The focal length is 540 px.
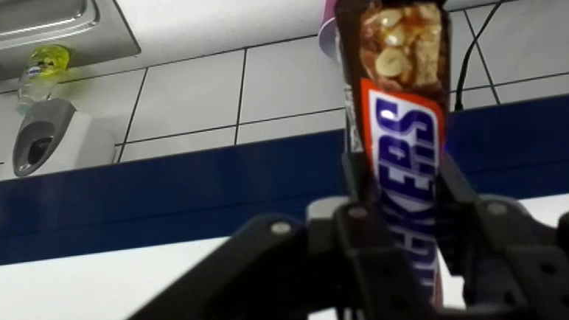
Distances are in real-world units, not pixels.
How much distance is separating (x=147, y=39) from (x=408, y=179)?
3.070 feet

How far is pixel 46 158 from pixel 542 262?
79.2 cm

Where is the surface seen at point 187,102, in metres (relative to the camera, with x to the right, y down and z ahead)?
(-0.172, -0.102, 0.957)

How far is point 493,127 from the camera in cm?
32.0

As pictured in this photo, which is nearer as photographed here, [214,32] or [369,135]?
[369,135]

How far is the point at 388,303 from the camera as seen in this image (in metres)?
0.09

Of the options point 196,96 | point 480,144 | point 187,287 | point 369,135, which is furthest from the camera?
point 196,96

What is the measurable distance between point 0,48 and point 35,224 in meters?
0.80

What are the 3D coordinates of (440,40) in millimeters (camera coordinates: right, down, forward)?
(41, -31, 137)

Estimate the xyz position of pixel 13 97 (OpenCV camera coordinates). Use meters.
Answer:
(-0.543, -0.126, 1.090)

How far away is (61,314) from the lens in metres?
0.39

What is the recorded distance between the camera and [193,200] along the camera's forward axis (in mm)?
340

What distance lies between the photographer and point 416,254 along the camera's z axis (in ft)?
0.51

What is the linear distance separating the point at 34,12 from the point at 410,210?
3.487 feet

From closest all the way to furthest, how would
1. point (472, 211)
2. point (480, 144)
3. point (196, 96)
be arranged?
point (472, 211) < point (480, 144) < point (196, 96)

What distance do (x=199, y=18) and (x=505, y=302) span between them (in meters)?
0.93

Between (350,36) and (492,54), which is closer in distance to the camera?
(350,36)

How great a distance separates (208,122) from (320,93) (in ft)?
0.64

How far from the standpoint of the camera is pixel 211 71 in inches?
39.25

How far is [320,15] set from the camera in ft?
3.15

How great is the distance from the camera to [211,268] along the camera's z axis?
0.11 m

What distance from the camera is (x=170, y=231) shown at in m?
0.33

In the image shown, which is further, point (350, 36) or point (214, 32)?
point (214, 32)
